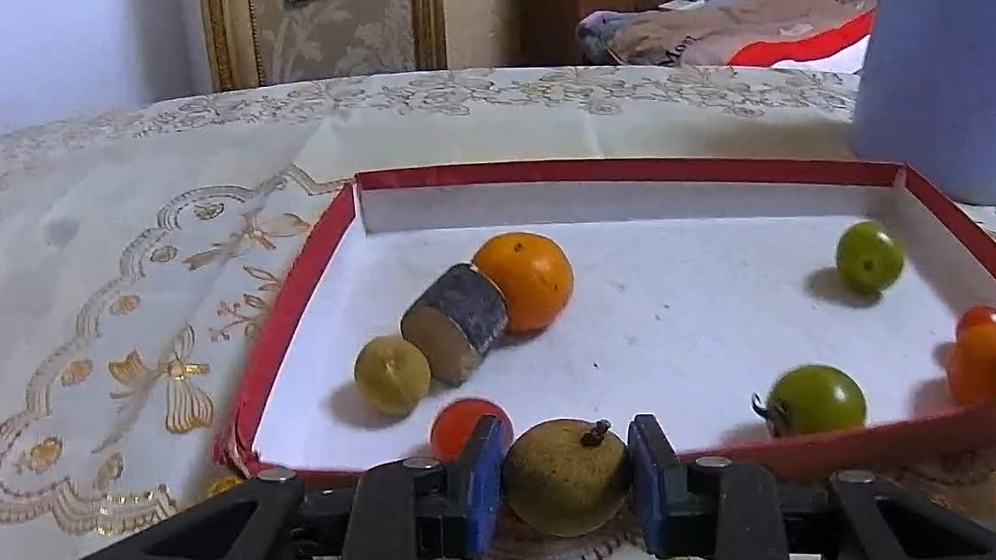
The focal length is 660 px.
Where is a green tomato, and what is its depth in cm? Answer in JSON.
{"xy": [819, 399], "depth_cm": 19.9}
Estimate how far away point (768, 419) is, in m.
0.206
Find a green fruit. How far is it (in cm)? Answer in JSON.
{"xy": [869, 256], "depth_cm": 28.1}
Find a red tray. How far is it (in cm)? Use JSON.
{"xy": [291, 295], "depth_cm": 24.4}
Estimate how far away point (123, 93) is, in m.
0.756
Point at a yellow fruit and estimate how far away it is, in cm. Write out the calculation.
Location: (391, 376)
Opposite edges: (363, 346), (419, 402)
Size in pixels = √((419 - 363)² + (402 - 346)²) = 79 px
True size ≈ 2.8 cm
Depth = focal length · true size / size in pixels = 660 · 2.8 / 79 = 23.4 cm
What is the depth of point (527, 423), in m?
0.229
